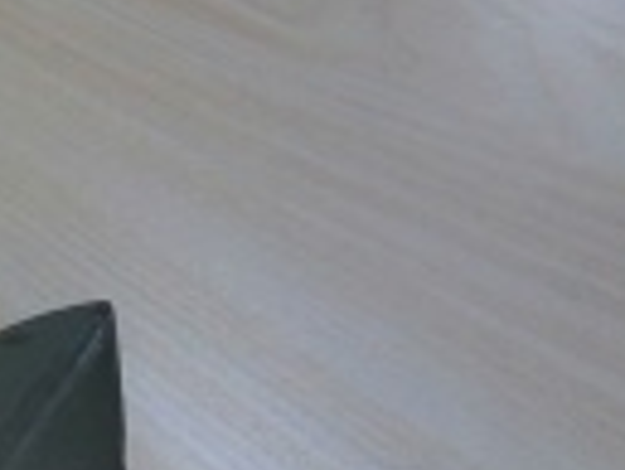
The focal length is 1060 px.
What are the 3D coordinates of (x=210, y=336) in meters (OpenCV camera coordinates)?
(-0.018, 0.018, 0.190)

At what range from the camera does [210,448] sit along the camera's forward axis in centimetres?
17.4

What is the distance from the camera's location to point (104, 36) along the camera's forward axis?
0.259 metres

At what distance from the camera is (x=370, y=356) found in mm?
180

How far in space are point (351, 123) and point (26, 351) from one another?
0.455 ft

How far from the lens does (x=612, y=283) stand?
0.180 meters

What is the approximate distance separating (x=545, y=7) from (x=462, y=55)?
0.077ft

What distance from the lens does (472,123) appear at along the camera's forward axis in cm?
21.3

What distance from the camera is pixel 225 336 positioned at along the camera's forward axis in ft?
0.621

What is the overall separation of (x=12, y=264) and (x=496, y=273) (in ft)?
0.313

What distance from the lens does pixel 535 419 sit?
0.542ft

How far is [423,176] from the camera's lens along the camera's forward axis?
0.677 feet

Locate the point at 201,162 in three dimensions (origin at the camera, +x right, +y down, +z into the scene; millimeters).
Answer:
(-23, -15, 222)

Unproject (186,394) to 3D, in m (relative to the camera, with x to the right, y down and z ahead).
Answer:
(-0.021, 0.028, 0.182)

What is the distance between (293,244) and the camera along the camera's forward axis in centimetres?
20.1

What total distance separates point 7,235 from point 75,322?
0.130 metres

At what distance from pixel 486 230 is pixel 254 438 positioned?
0.189 feet

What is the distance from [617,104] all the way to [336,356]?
0.079 metres
